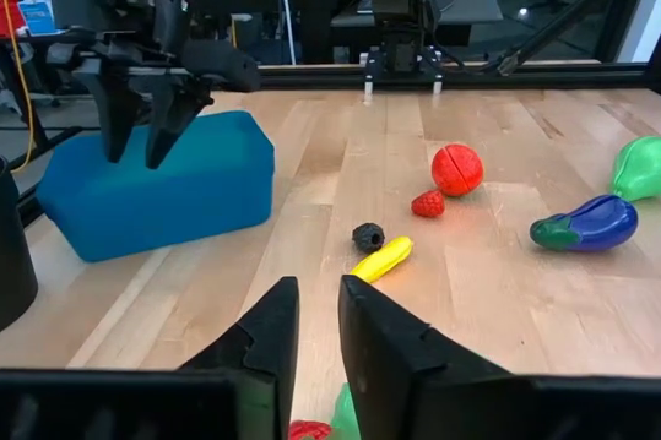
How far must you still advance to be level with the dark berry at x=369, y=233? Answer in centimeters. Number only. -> 18.4
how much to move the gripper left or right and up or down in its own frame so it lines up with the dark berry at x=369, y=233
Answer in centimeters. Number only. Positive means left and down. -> [-5.4, 5.4]
